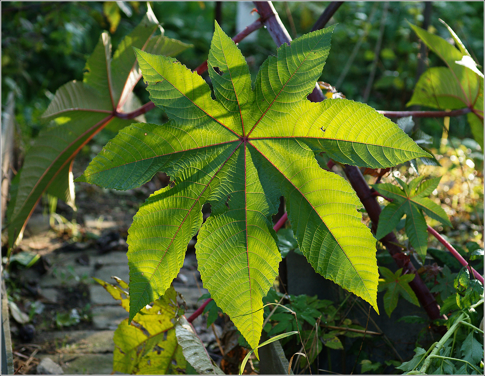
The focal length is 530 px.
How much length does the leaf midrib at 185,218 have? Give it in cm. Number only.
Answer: 18.7
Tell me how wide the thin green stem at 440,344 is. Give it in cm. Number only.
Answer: 0.6
